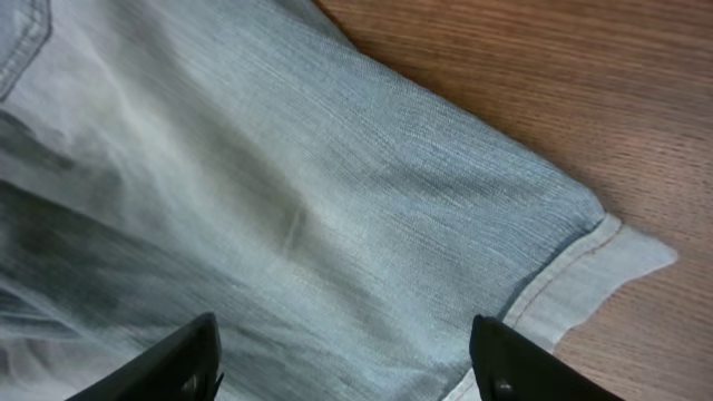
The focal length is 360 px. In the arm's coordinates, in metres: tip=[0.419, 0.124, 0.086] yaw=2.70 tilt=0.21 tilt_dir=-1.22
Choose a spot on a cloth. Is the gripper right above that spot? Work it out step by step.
Cloth: at (246, 182)
Going straight down, the gripper lands at: (382, 215)
Error right in the image ≈ -0.074 m
Error up in the image ≈ 0.014 m
Image right, in the arm's axes = (cos(yaw), sin(yaw)) = (cos(2.70), sin(2.70)) = (-0.904, 0.427)
Image up, in the arm's axes = (-sin(yaw), cos(yaw)) = (-0.427, -0.904)
Move = error right * image right + error up * image up = -0.074 * (-0.904, 0.427) + 0.014 * (-0.427, -0.904) = (0.061, -0.044) m
Goal = tip + move = (0.419, 0.124) + (0.061, -0.044) = (0.480, 0.080) m
Length of the move = sqrt(0.061^2 + (-0.044)^2) = 0.075 m
Lined up (within 0.02 m)? 0.075 >= 0.02, so no
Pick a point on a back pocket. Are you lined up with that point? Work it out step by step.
Back pocket: at (28, 39)
Going straight down, the gripper lands at: (382, 215)
Error right in the image ≈ -0.195 m
Error up in the image ≈ 0.088 m
Image right, in the arm's axes = (cos(yaw), sin(yaw)) = (cos(2.70), sin(2.70)) = (-0.904, 0.427)
Image up, in the arm's axes = (-sin(yaw), cos(yaw)) = (-0.427, -0.904)
Move = error right * image right + error up * image up = -0.195 * (-0.904, 0.427) + 0.088 * (-0.427, -0.904) = (0.139, -0.163) m
Goal = tip + move = (0.419, 0.124) + (0.139, -0.163) = (0.558, -0.039) m
Length of the move = sqrt(0.139^2 + (-0.163)^2) = 0.214 m
Lined up (within 0.02 m)? 0.214 >= 0.02, so no
